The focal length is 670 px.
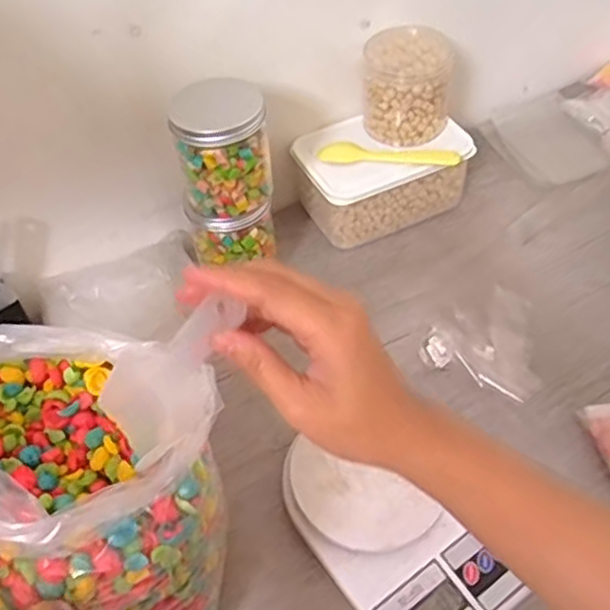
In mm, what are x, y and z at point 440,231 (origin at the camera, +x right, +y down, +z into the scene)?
(168, -93, 844)

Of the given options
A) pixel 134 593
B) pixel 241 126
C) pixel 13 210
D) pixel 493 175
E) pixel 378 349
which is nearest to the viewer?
pixel 378 349

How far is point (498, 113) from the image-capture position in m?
0.958

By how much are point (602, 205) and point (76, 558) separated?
0.755 meters

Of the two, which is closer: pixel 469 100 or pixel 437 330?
pixel 437 330

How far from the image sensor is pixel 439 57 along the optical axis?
2.447 feet

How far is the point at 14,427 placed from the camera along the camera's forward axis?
451mm

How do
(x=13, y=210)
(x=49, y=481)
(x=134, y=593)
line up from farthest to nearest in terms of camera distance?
(x=13, y=210)
(x=49, y=481)
(x=134, y=593)

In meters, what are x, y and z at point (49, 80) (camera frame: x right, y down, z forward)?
(-0.240, -0.212, 0.617)

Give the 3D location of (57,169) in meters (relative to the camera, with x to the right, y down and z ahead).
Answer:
(-0.256, -0.141, 0.679)

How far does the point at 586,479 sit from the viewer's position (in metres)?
0.630

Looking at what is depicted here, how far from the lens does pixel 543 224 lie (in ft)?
2.777

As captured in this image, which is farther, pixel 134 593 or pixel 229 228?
pixel 229 228

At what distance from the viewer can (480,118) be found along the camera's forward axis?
95.8 centimetres

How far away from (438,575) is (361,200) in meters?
0.402

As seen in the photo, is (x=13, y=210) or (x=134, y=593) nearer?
(x=134, y=593)

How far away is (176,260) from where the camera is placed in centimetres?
76.1

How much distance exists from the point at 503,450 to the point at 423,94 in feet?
1.642

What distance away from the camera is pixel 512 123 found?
952 millimetres

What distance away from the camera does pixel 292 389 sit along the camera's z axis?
0.306 m

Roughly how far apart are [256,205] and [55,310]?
25.7 centimetres

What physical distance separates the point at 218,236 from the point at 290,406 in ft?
1.379

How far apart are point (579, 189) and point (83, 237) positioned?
2.028 feet
